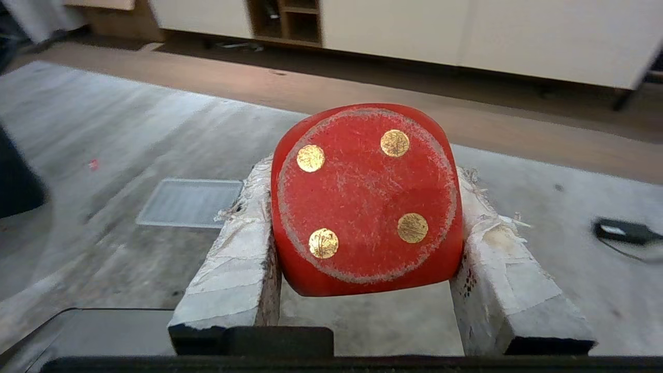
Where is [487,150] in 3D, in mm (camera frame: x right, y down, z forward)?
(531, -131, 1124)

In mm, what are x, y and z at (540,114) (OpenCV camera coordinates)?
(800, -284, 1253)

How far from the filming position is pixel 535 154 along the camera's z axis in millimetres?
1102

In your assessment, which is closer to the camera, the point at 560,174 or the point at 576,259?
the point at 576,259

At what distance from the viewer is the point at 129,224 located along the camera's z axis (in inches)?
37.69

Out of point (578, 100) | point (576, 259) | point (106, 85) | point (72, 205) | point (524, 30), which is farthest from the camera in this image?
point (106, 85)

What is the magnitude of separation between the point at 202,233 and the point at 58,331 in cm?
44.1

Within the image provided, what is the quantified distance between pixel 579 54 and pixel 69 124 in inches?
76.71

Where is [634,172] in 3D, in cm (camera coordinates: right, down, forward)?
(95.8, -5.3, 103.0)

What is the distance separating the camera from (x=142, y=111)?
1.388 meters

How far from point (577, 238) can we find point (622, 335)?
24.7cm

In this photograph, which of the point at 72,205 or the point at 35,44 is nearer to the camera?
the point at 72,205

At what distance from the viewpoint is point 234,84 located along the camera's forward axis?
4.986ft

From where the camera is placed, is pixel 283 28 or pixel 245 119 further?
pixel 283 28

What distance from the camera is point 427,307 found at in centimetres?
75.0

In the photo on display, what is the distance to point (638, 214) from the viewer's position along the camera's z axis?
3.007ft

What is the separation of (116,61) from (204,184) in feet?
3.978

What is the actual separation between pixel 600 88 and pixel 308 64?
1265mm

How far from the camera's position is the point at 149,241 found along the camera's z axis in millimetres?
913

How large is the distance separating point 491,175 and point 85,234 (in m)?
1.215

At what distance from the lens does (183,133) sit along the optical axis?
4.133 feet

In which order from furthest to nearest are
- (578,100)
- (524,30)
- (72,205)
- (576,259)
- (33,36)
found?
(33,36) → (578,100) → (524,30) → (72,205) → (576,259)

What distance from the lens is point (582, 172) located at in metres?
1.029
